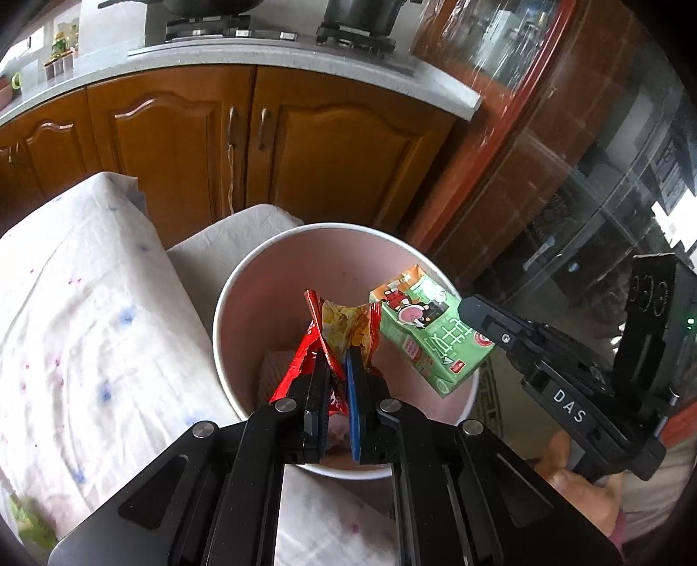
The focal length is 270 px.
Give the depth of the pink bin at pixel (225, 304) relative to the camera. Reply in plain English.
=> In camera coordinates, the pink bin at pixel (225, 304) has a depth of 16.7 cm.
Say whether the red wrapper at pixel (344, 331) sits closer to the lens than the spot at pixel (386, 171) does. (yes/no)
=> yes
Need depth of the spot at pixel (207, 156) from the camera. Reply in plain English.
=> The depth at the spot at pixel (207, 156) is 54.1 cm.
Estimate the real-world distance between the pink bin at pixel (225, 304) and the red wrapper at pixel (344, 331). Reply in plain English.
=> Between the pink bin at pixel (225, 304) and the red wrapper at pixel (344, 331), the distance is 8.9 cm.
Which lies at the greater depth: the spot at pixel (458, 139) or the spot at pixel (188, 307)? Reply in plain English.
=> Comparing the spot at pixel (188, 307) and the spot at pixel (458, 139), the more distant object is the spot at pixel (458, 139).
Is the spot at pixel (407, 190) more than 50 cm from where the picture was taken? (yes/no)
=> yes
